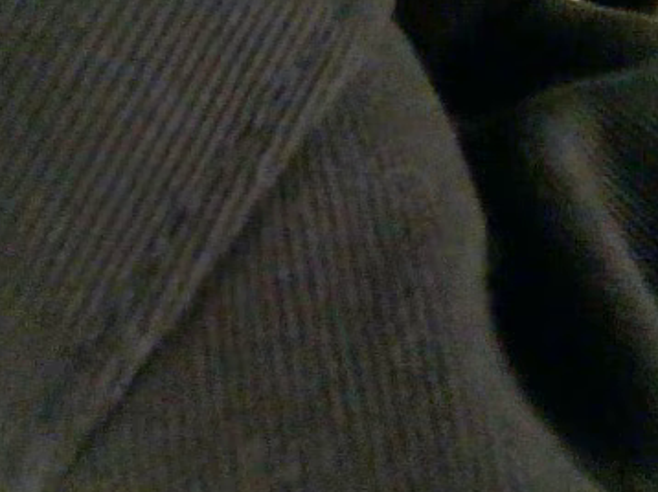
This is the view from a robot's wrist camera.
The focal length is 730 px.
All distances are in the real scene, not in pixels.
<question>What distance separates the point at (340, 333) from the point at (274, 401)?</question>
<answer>8 millimeters</answer>
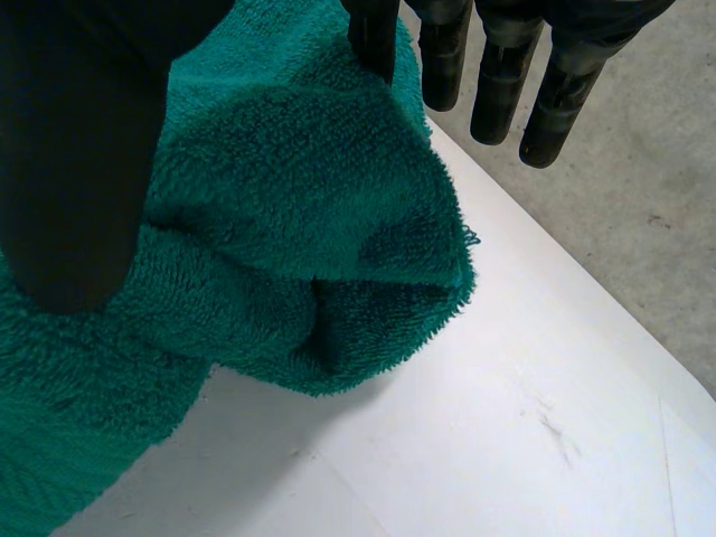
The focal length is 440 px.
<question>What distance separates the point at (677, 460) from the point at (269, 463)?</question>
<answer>390 millimeters</answer>
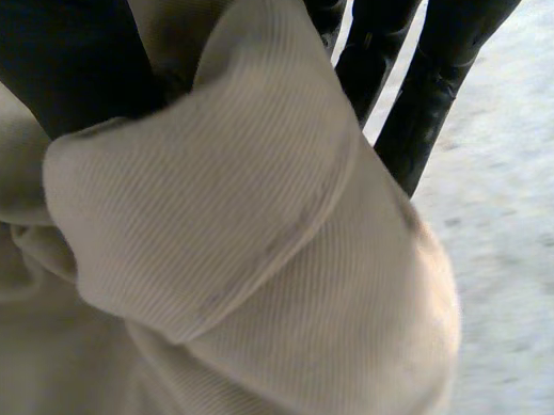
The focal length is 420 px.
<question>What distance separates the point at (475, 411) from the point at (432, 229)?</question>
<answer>199 millimeters</answer>
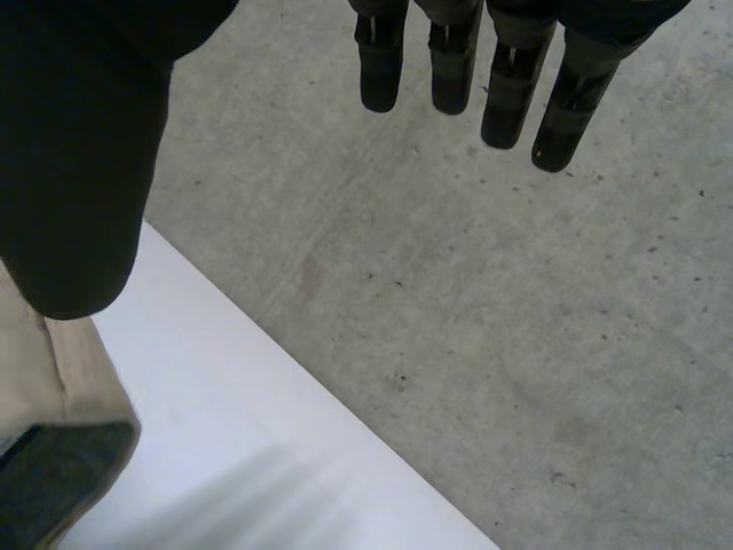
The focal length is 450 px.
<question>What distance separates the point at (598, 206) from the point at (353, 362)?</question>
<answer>347 millimeters</answer>
